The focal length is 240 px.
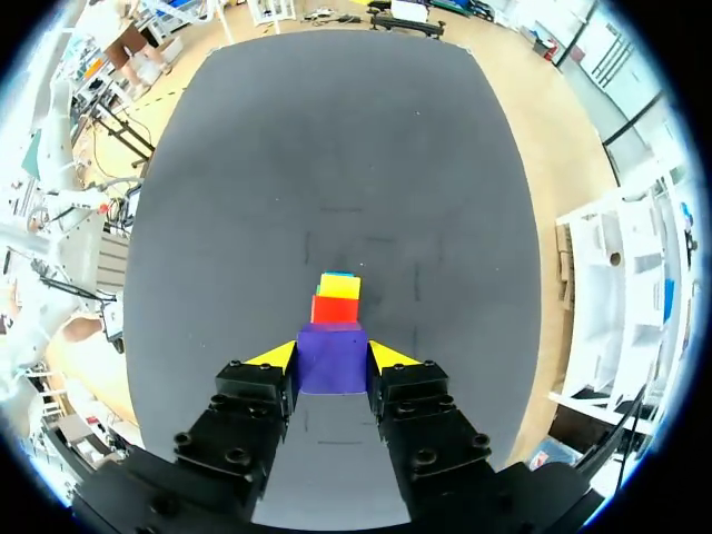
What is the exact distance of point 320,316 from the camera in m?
0.14

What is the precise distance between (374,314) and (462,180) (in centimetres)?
22.0

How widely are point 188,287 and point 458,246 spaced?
0.36 m

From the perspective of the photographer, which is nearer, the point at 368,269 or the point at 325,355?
the point at 325,355

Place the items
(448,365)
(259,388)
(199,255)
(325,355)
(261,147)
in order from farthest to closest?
(261,147) > (199,255) > (448,365) > (325,355) > (259,388)

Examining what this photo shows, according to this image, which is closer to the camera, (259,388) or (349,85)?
(259,388)

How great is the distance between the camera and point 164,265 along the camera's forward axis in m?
0.28

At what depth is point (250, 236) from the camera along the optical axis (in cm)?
28.3

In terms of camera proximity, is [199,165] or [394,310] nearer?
[394,310]

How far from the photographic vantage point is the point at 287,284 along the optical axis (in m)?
0.27

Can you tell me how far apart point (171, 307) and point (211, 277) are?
8.7 cm

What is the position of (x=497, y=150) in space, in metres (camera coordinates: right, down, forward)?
(0.259, -0.180, 0.296)

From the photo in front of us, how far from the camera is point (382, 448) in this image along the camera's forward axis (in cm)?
23.2

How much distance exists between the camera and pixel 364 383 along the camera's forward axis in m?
0.10

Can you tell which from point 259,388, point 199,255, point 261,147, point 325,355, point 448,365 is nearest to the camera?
point 259,388

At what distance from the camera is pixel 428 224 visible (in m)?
0.28

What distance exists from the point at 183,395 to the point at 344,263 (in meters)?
0.31

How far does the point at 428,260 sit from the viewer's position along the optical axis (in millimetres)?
272

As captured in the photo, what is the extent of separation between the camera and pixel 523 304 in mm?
256

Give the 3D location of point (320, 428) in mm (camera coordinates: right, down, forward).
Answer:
(-26, 214, 240)

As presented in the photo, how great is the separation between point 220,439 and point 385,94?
0.44 m

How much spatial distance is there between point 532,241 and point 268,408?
382mm

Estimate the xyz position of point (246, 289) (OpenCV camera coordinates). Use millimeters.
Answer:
(-116, 37, 272)
